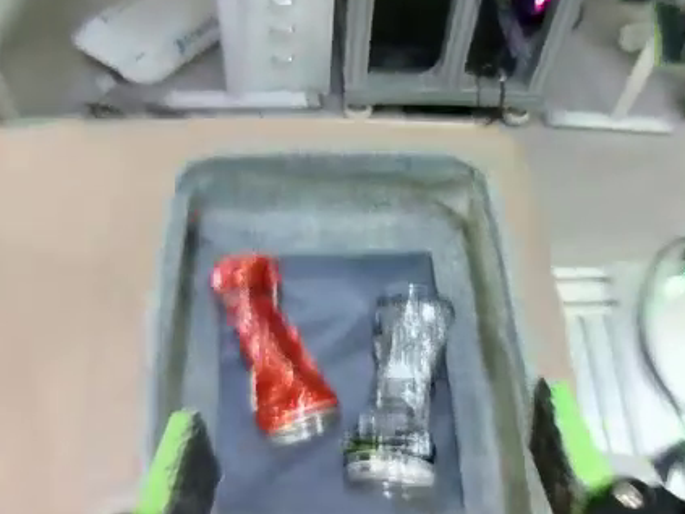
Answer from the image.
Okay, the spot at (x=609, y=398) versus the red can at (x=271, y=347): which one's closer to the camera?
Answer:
the red can at (x=271, y=347)
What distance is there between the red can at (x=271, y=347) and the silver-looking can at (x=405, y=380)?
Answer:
approximately 8.8cm
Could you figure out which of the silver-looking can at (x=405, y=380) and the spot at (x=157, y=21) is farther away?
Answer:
the spot at (x=157, y=21)
